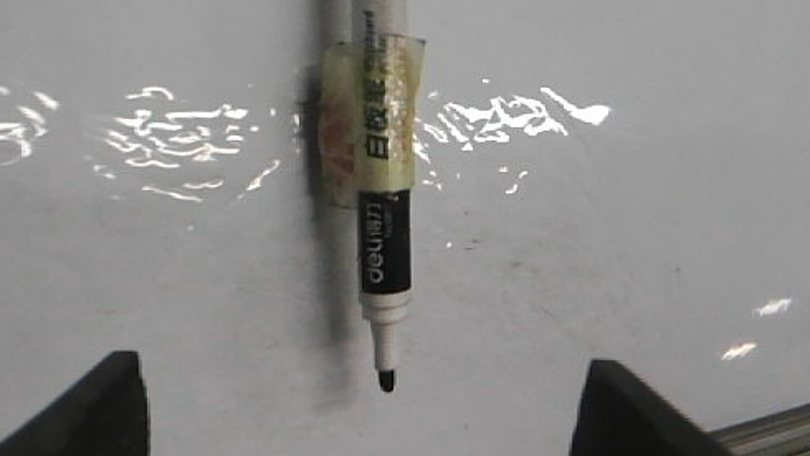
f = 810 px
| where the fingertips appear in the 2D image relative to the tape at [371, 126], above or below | below |
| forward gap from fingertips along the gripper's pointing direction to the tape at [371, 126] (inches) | 4.2 |
